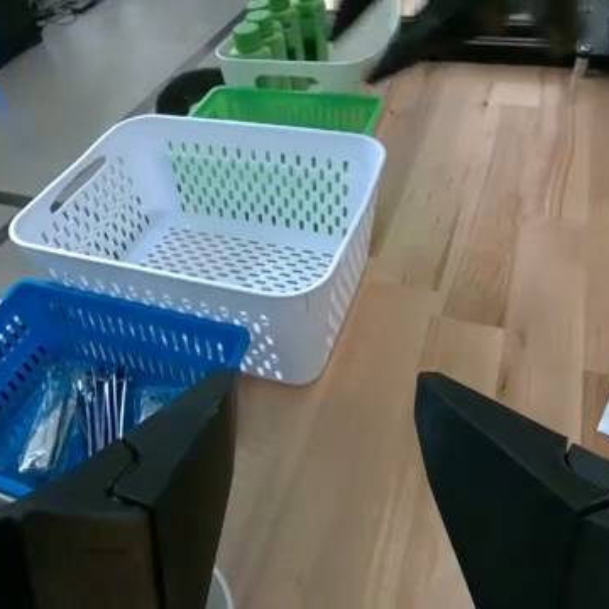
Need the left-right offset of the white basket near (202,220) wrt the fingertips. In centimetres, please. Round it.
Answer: left: 7
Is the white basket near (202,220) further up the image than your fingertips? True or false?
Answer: True
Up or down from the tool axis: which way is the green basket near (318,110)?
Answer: up
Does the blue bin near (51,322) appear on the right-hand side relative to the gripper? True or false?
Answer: False
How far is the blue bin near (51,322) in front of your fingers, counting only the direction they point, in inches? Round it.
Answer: 8
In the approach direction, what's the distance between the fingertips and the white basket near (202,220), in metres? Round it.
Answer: 0.33
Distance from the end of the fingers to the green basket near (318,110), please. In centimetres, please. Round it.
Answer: 39
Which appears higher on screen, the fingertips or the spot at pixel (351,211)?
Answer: The spot at pixel (351,211)
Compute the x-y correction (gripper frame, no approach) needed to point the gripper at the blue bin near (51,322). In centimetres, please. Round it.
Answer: left: 15 / down: 7
